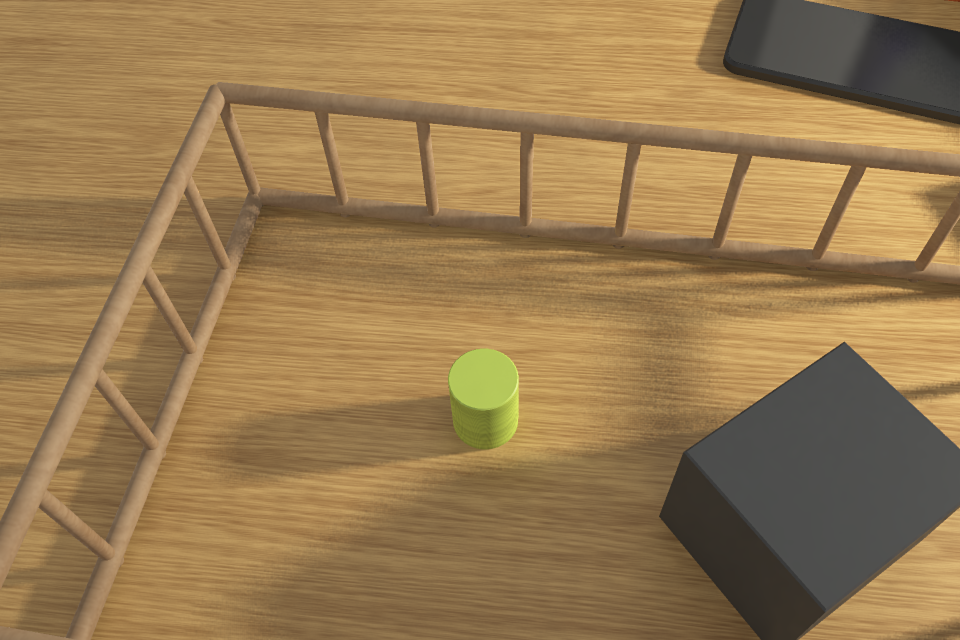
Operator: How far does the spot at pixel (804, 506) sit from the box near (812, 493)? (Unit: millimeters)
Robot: Roughly 6 millimeters.
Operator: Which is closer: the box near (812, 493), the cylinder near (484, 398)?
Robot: The box.
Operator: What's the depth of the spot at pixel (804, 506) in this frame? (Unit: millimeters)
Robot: Roughly 306 millimeters.
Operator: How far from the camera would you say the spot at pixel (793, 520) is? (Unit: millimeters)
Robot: Roughly 304 millimeters.
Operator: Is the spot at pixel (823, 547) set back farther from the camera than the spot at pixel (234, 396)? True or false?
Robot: False.
